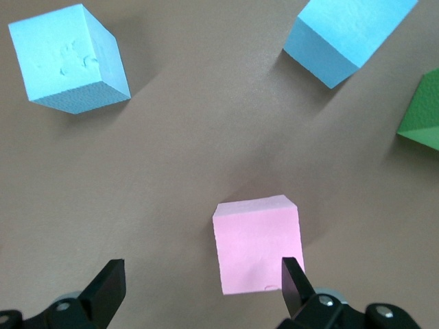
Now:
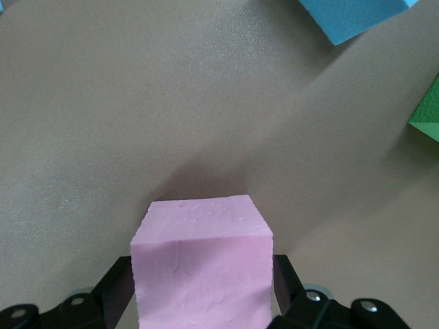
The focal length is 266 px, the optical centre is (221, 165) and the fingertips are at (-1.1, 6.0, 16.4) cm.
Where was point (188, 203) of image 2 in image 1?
[242, 202]
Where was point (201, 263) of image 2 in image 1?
[254, 228]
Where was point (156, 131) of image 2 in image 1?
[218, 156]
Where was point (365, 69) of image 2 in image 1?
[356, 101]
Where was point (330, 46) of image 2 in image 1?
[328, 90]
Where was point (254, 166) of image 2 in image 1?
[285, 175]
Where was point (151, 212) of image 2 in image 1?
[219, 207]
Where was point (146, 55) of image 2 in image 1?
[209, 111]
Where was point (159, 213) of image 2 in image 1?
[225, 207]
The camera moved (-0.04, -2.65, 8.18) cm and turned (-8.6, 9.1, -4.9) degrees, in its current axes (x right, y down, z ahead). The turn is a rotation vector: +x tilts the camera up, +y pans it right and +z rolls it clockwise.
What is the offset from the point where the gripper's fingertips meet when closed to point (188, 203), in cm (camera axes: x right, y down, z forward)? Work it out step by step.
Same point in image 1: (242, 202)
Lens distortion: small
Without the rotation = (242, 202) rotated by (8.6, -9.1, 4.9) degrees = (198, 162)
Parallax in y = 162 − 203 = -41 px
Pixels from centre = 162 − 165 = -3 px
Depth = (focal length × move down − pixels from centre × move ahead) ÷ parallax = (266 × (-2.65) − (-3) × 8.18) ÷ (-41) = (-704.9 − (-24.54)) ÷ (-41) = -680.36 ÷ (-41) = 16.6 cm
Right of the camera = (x − centre x) × depth ÷ focal length = (188 − 221) × 16.6 ÷ 266 = -2.1 cm
Down from the camera = (y − centre y) × depth ÷ focal length = (203 − 165) × 16.6 ÷ 266 = 2.4 cm
From the fingertips = (right, down, depth) − fingertips = (-2.1, 2.4, 16.6) − (-1.1, 6.0, 16.4) = (-1.0, -3.6, 0.2) cm
Between the fingers? no
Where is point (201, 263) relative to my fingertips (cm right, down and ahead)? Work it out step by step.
Same point in image 1: (254, 228)
Lens distortion: small
Without the rotation = (254, 228) rotated by (8.6, -9.1, 4.9) degrees = (208, 187)
Parallax in y = 187 − 263 = -76 px
Pixels from centre = 187 − 165 = 22 px
Depth = (focal length × move down − pixels from centre × move ahead) ÷ parallax = (266 × (-2.65) − 22 × 8.18) ÷ (-76) = (-704.9 − 179.96) ÷ (-76) = -884.86 ÷ (-76) = 11.6 cm
Right of the camera = (x − centre x) × depth ÷ focal length = (201 − 221) × 11.6 ÷ 266 = -0.9 cm
Down from the camera = (y − centre y) × depth ÷ focal length = (263 − 165) × 11.6 ÷ 266 = 4.3 cm
From the fingertips = (right, down, depth) − fingertips = (-0.9, 4.3, 11.6) − (-1.1, 6.0, 16.4) = (0.2, -1.7, -4.8) cm
Between the fingers? no
